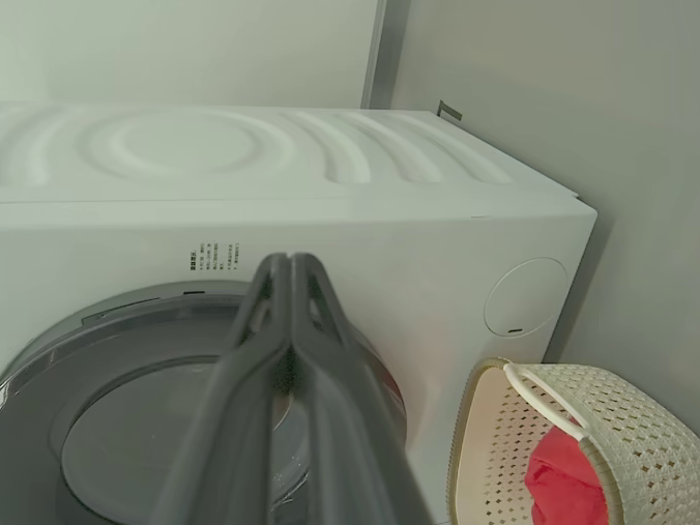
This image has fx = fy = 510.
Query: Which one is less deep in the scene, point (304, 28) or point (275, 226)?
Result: Point (275, 226).
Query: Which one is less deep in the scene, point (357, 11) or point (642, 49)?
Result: Point (642, 49).
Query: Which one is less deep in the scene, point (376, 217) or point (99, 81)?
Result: Point (376, 217).
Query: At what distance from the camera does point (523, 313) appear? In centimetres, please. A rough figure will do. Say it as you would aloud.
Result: Fifty-six centimetres.
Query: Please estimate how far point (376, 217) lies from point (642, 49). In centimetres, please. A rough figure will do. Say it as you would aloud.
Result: Twenty-nine centimetres.
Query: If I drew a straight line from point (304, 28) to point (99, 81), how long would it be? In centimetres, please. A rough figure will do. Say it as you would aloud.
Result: Thirty-nine centimetres.
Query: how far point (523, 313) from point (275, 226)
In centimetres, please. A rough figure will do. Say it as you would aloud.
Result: Twenty-nine centimetres.
